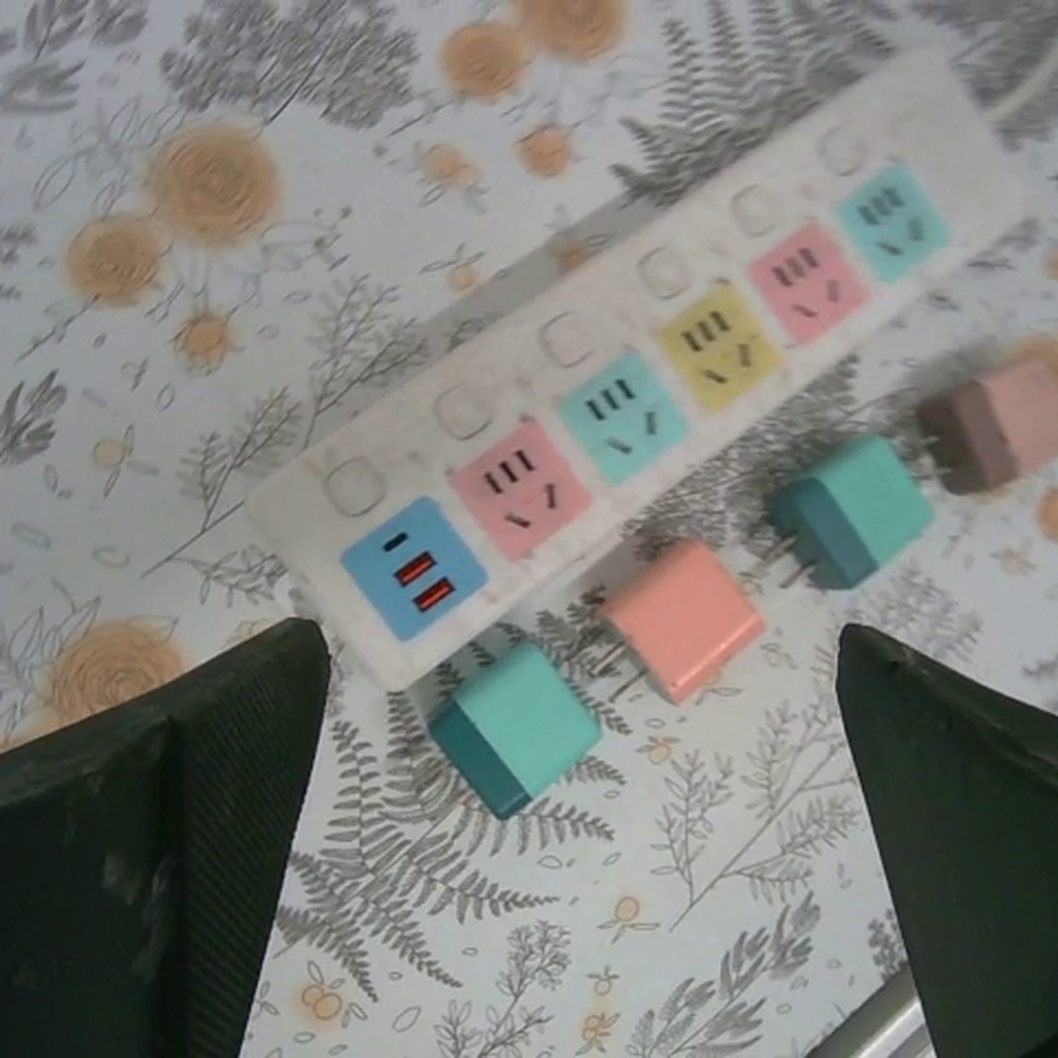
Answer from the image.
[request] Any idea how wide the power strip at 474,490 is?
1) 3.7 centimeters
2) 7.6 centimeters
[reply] 2
